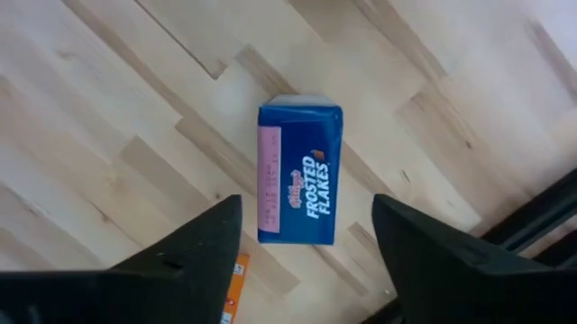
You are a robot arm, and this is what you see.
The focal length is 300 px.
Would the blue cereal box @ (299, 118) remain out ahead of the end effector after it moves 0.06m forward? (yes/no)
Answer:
no
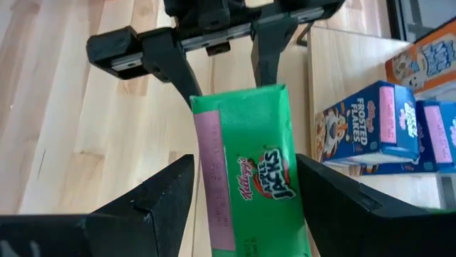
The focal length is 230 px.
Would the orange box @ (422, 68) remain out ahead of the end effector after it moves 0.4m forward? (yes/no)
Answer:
no
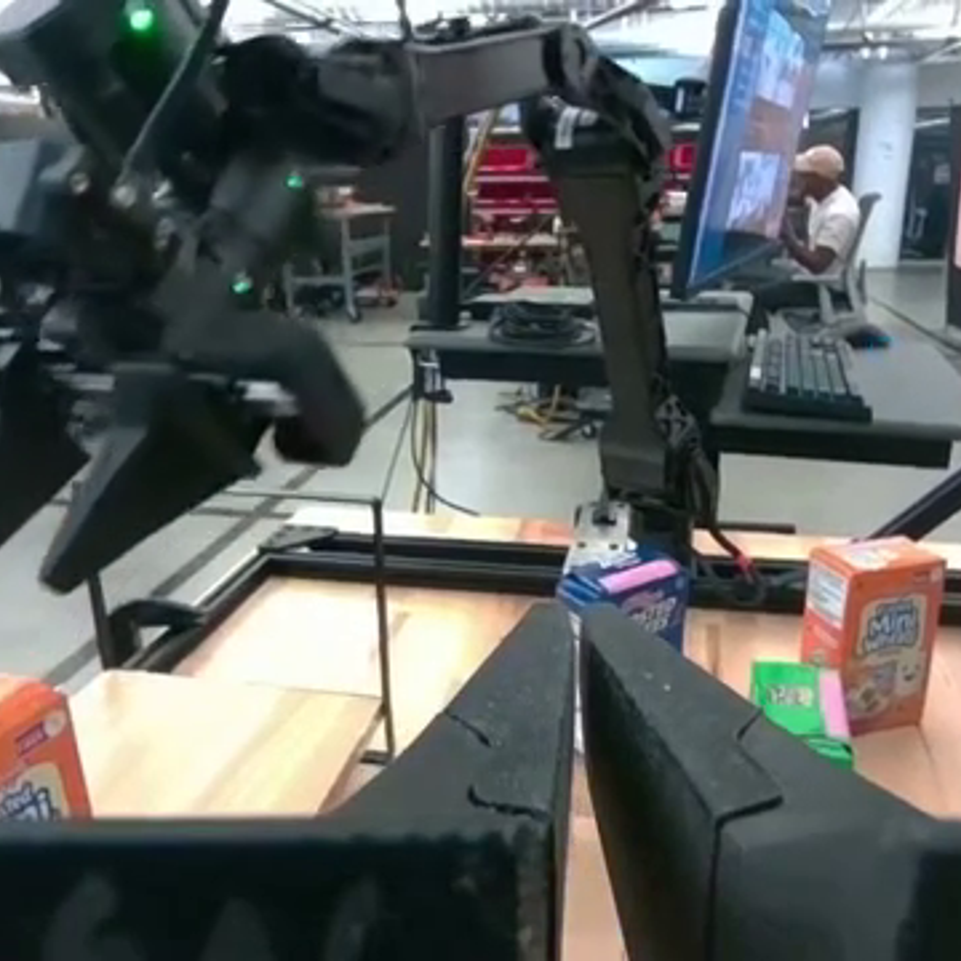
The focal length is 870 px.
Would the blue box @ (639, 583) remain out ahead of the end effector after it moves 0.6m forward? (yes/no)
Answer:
no
